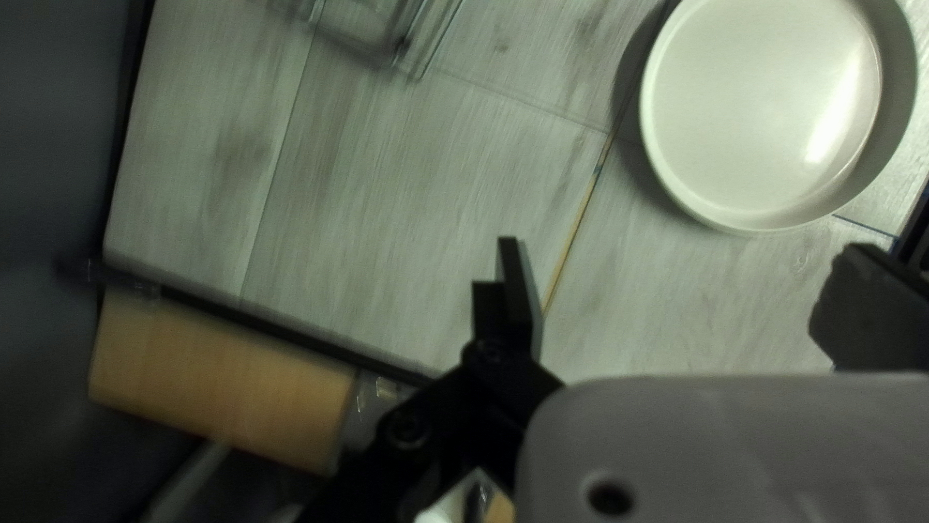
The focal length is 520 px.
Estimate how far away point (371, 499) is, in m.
0.09
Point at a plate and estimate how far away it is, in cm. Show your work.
Pixel: (765, 107)
Opposite edges: (638, 117), (910, 117)
Span in the image = 910 − 638 = 272 px
Actual span ≈ 26.3 cm
Depth = focal length × actual span / span in the image = 520 × 26.3 / 272 = 50.3 cm
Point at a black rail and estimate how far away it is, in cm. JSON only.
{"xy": [259, 324], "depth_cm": 57.6}
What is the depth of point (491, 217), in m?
0.55
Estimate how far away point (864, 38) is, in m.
0.50
